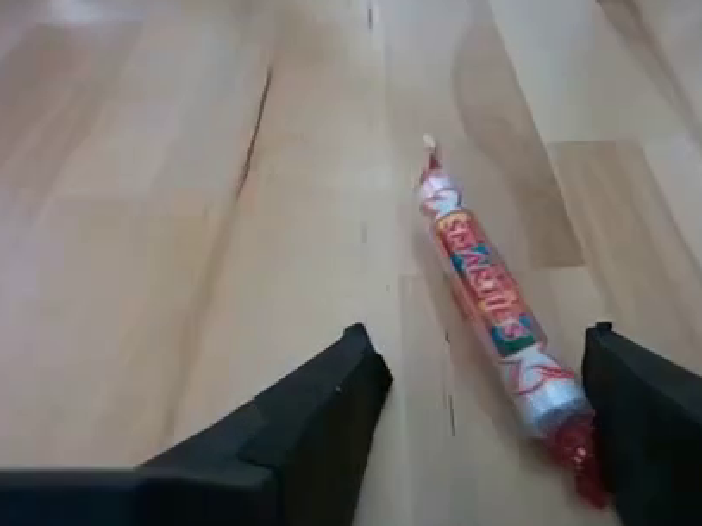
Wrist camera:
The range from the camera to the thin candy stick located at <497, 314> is 10.3cm.
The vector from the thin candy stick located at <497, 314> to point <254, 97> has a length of 13.0cm.
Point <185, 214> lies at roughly 16.1cm from the camera.
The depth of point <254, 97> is 19.7cm.
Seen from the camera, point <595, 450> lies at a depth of 9.2cm.
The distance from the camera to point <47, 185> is 17.3cm.
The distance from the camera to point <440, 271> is 12.9cm.
